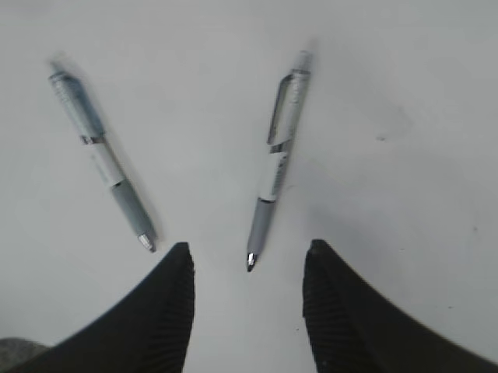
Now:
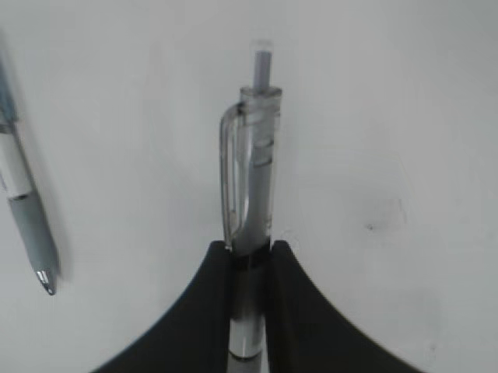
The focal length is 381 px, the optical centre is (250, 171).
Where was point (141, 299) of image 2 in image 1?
[216, 245]
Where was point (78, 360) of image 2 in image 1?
hidden
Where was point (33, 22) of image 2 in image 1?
[96, 62]
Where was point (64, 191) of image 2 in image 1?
[145, 175]
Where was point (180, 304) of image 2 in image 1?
on the gripper
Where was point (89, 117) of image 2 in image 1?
[147, 117]
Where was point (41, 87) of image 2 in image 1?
[112, 105]
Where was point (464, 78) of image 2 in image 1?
out of view
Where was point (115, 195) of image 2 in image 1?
[178, 170]
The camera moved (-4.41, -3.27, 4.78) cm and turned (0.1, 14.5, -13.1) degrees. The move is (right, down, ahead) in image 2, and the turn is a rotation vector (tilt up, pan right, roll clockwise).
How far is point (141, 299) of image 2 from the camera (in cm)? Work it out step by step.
In image 1: (216, 245)
Lens distortion: small
Without the rotation = (216, 245) rotated by (-0.1, -14.5, 13.1) degrees = (98, 229)
Disparity in y = 229 − 299 = -70 px
Pixels from centre = 229 − 171 = 58 px
Depth = (focal length × move down − pixels from centre × move ahead) / disparity = (381 × (-3.27) − 58 × 4.78) / (-70) = (-1245.87 − 277.24) / (-70) = -1523.11 / (-70) = 21.8 cm
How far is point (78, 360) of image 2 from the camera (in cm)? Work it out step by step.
In image 1: hidden, so can't triangulate
Depth by eye ≈ 22.5 cm
